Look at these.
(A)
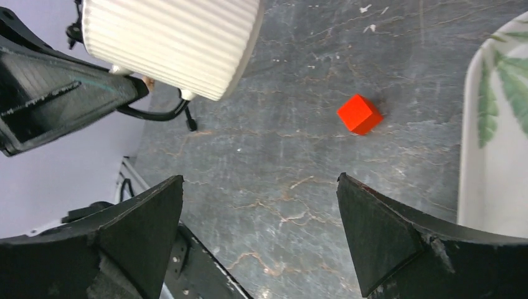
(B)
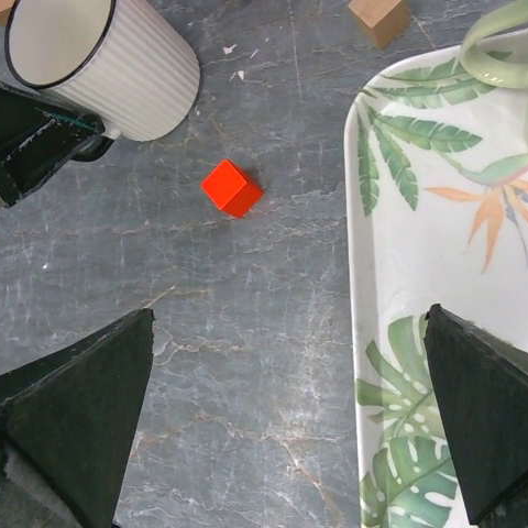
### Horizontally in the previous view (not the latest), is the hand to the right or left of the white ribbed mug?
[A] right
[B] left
[A] right

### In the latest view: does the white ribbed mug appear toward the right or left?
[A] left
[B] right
[A] left

